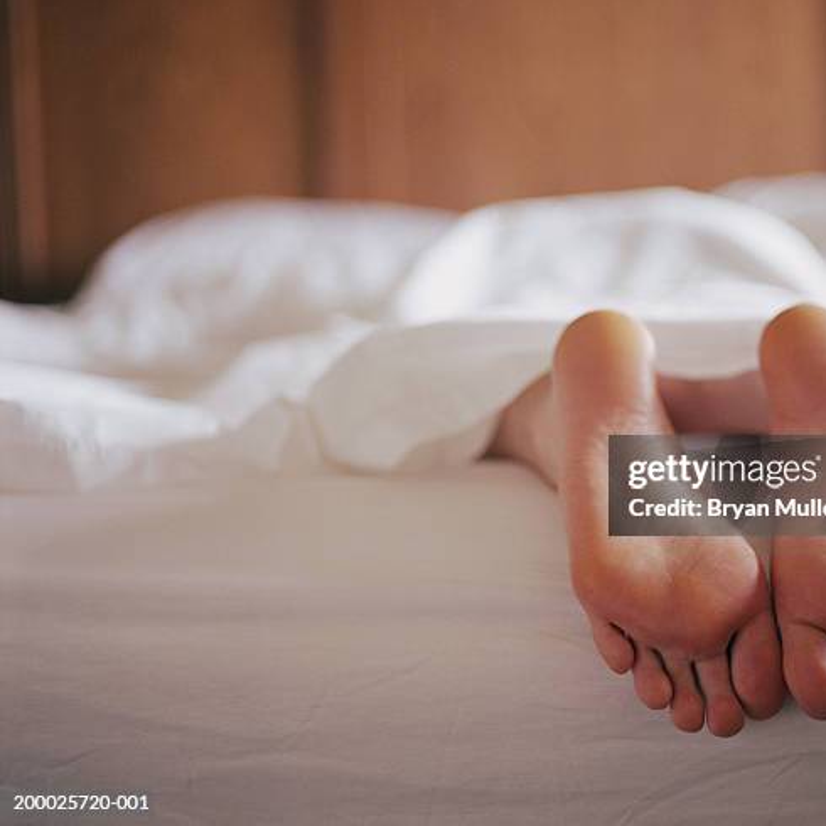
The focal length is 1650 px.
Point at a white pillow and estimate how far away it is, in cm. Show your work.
Location: (245, 277)
Endpoints: (76, 314), (450, 219)
Apparent span = √((450 − 76)² + (314 − 219)²) = 386 px
Real span ≈ 58.0 cm
Distance from the camera = focal length × real span ÷ apparent span = 1650 × 58.0 ÷ 386 = 247.9 cm
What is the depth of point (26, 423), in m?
1.383
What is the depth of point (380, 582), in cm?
125.0
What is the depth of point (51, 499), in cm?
136.7
